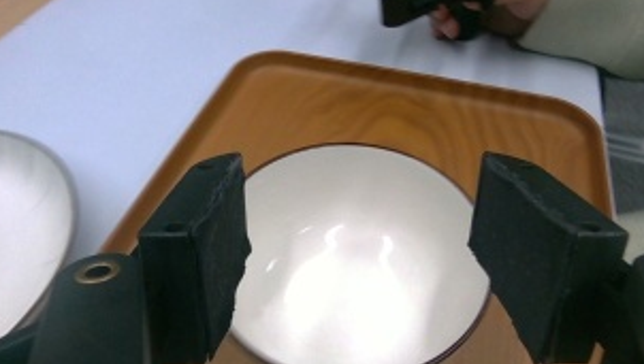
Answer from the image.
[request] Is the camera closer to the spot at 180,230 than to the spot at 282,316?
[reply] yes
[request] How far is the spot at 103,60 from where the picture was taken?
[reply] 40 centimetres
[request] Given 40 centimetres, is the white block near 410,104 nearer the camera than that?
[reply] not visible
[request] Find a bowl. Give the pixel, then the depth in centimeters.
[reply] 359,275, 21 centimetres
